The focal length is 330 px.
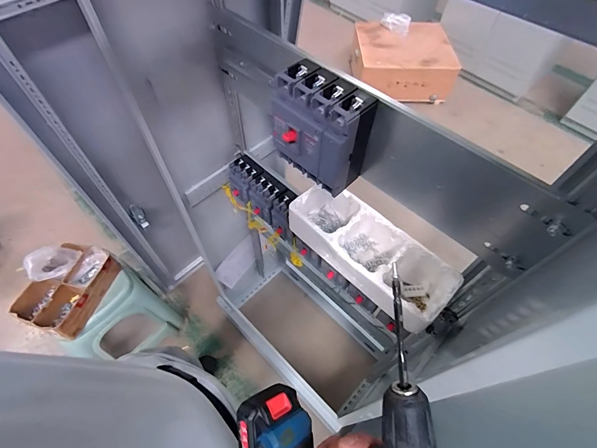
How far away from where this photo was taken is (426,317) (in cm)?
55.6

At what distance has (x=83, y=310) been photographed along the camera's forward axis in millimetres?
1045

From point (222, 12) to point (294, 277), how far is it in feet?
3.945

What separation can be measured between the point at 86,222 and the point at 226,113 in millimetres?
1423

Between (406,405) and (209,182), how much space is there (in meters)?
0.768

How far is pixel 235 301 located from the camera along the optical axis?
152.7 centimetres

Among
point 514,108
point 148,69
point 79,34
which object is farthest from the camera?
point 514,108

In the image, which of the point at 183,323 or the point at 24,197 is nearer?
the point at 183,323

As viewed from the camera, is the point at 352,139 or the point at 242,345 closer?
the point at 352,139

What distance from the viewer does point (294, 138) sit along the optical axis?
19.94 inches

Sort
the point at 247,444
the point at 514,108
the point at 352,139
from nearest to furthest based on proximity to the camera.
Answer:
the point at 247,444 → the point at 352,139 → the point at 514,108

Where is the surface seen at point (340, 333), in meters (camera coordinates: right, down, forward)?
(0.183, 0.481, 1.447)

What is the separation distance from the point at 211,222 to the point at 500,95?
241.5 cm

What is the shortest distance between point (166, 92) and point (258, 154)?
0.333 m

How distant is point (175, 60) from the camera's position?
0.647m

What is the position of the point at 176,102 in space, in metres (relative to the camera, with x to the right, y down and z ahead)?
(-0.272, -0.271, 0.738)

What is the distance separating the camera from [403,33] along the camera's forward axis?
226.4cm

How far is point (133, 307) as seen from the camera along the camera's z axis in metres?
1.155

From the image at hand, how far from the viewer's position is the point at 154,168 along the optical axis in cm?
94.2

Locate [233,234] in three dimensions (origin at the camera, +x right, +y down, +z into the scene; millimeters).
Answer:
(-225, 36, 1145)

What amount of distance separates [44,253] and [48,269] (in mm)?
56

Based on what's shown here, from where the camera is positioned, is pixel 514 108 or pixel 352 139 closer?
pixel 352 139

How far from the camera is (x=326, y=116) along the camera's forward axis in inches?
17.90
